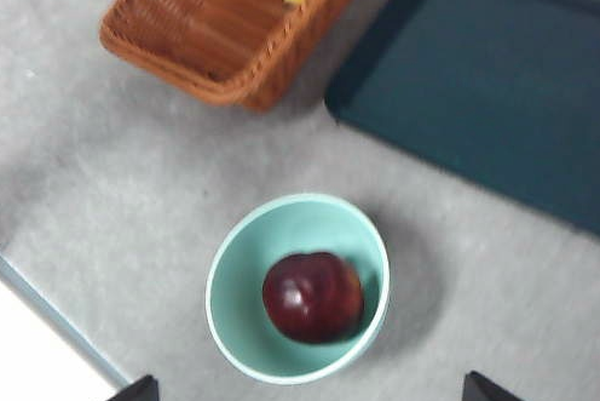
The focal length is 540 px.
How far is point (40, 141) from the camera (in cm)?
54.7
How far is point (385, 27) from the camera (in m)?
0.439
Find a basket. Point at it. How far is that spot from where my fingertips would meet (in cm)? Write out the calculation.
Where the fingertips would meet: at (315, 391), depth ≈ 12.3 cm
Basket: at (219, 34), depth ≈ 49.9 cm
Forward = object depth - fingertip depth = 49.9 - 12.3 = 37.6 cm
Right of the fingertips ≈ -8.4 cm
Down from the fingertips ≈ -23.5 cm
Distance = √(forward² + right² + down²) = √(37.6² + (-8.4)² + (-23.5)²) = 45.1 cm
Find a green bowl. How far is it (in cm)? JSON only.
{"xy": [307, 222], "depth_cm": 36.9}
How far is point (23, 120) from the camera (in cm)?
56.8
